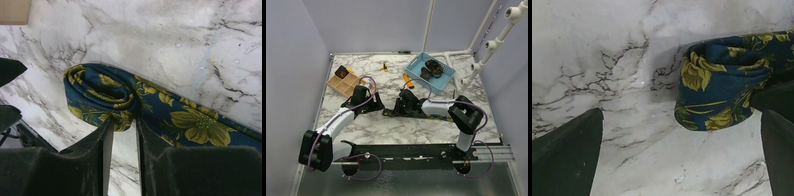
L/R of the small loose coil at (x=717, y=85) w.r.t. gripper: right
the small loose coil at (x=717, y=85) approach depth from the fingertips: 3.4 cm
